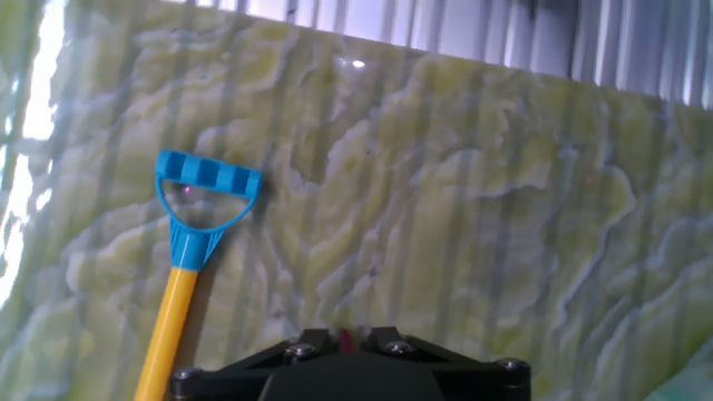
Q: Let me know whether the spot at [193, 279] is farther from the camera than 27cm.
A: yes
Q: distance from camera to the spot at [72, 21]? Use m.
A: 0.396m
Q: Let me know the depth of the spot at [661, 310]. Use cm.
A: 42.0cm
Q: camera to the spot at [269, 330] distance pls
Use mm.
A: 394mm
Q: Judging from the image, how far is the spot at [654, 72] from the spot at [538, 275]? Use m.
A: 0.202m
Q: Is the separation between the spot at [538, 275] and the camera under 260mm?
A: no
